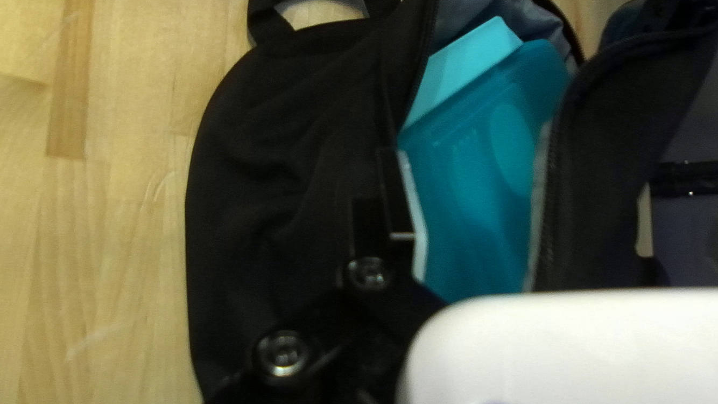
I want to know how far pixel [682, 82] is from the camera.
about 24.6 centimetres
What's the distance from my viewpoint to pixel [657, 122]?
about 23.9 centimetres
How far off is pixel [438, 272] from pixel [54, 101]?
about 19.6 centimetres
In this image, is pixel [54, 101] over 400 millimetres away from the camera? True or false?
false
